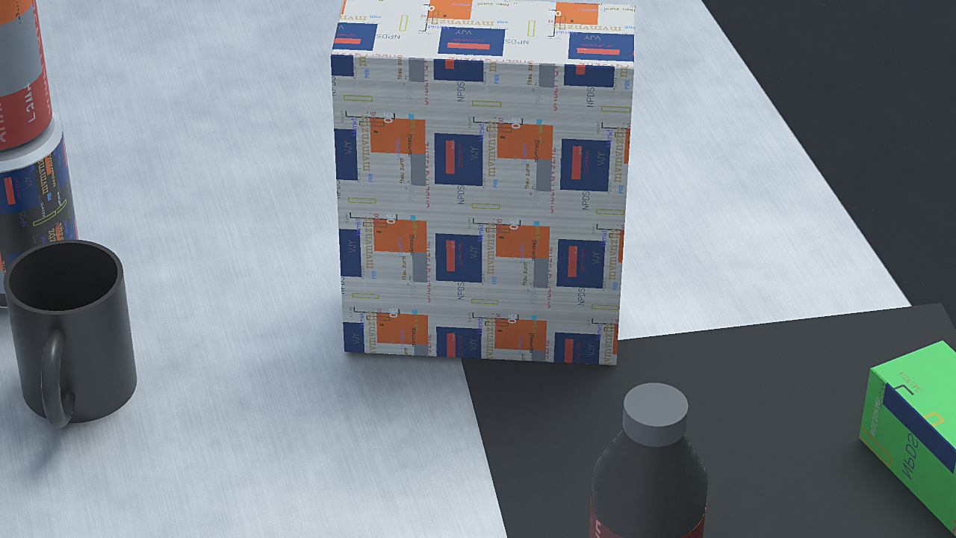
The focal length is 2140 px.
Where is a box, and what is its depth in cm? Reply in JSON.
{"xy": [482, 176], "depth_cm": 117.8}
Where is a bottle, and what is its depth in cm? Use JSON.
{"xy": [650, 472], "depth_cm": 100.5}
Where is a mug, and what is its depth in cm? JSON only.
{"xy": [72, 344], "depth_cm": 118.4}
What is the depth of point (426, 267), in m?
1.222
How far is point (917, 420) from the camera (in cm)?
115.1
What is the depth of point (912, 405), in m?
1.154
